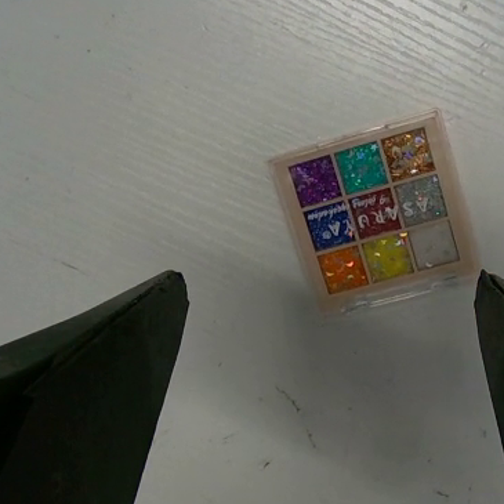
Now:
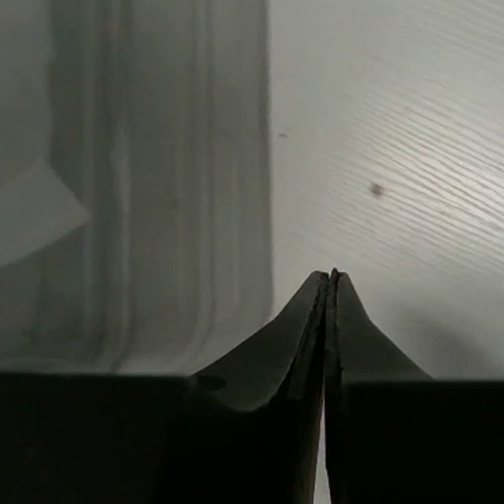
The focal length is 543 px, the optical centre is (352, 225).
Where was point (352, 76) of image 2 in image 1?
out of view
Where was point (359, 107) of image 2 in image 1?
out of view
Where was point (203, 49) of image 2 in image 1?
out of view
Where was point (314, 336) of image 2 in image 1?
on the gripper
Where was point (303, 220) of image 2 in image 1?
out of view
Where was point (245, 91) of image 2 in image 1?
out of view
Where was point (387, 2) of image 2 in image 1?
out of view
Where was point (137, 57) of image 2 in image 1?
out of view
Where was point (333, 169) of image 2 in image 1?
out of view
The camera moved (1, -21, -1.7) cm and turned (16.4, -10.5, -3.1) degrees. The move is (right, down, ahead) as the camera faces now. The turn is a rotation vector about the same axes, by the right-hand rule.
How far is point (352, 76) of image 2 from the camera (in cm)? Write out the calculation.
In image 1: out of view, so can't triangulate
Depth ≈ 26.3 cm
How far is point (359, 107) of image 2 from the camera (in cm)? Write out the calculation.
In image 1: out of view, so can't triangulate
Depth ≈ 26.1 cm
